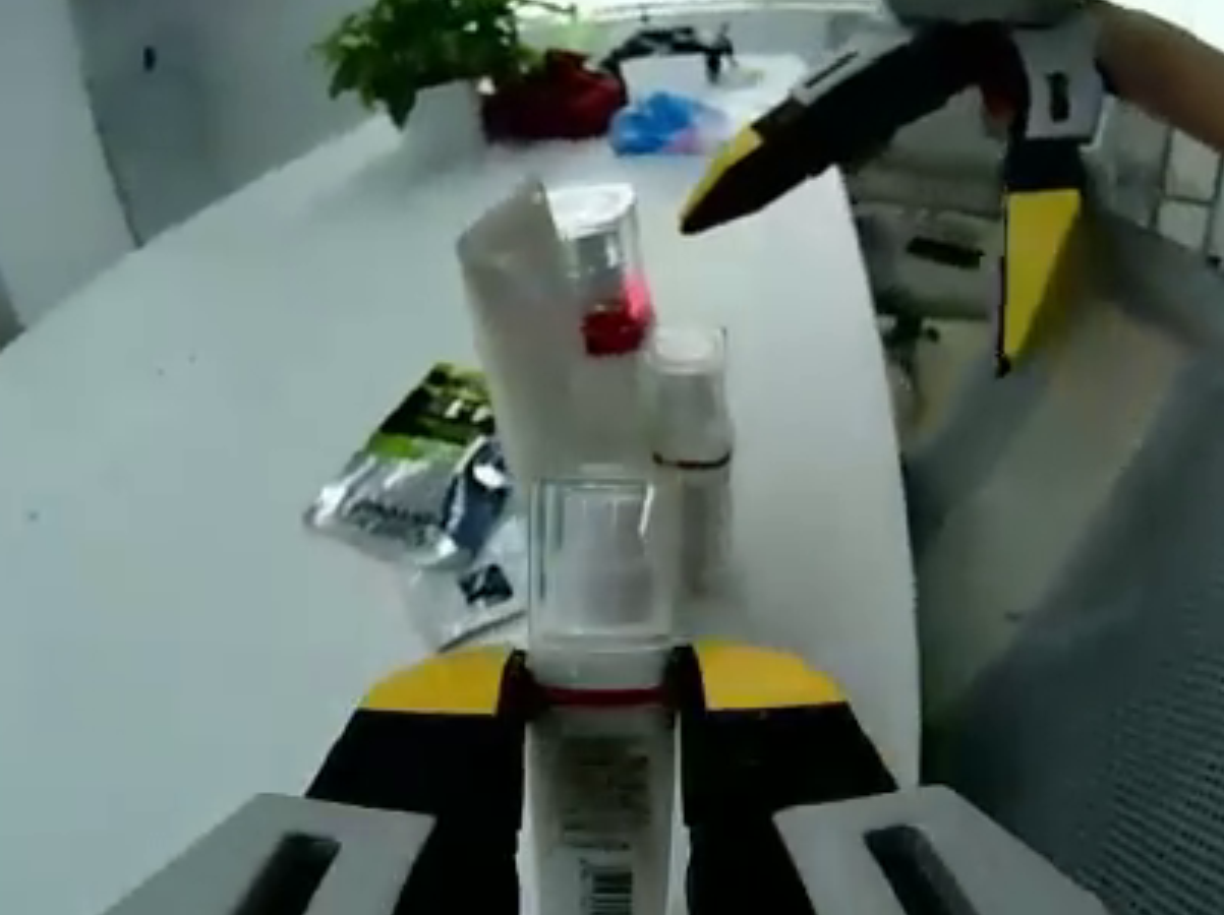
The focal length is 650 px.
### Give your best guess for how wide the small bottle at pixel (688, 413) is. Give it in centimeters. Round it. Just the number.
3

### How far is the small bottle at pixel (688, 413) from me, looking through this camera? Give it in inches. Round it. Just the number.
8

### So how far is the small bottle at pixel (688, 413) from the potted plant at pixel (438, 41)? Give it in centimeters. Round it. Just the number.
81

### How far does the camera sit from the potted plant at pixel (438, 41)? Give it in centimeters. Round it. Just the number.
81

